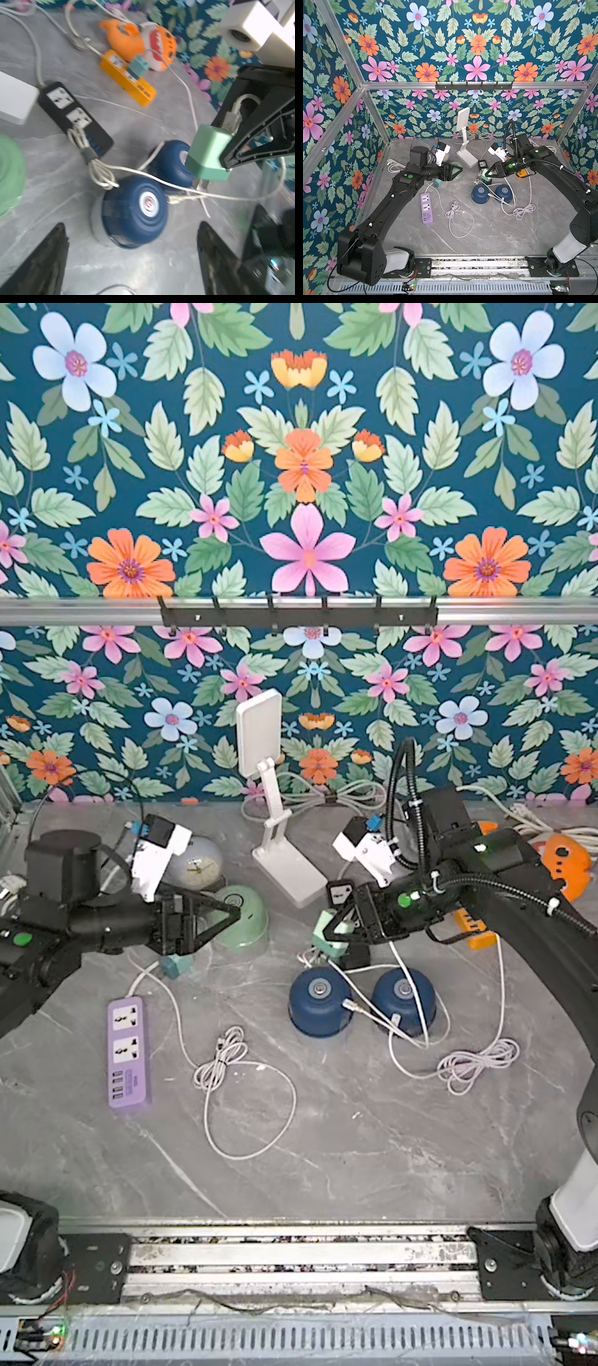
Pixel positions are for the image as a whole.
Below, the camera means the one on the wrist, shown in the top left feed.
the pale green plug adapter at pixel (209, 157) distance from fingertips:
0.101 m
the orange strip at pixel (127, 82) L-R distance from jaws:
0.022 m to the left
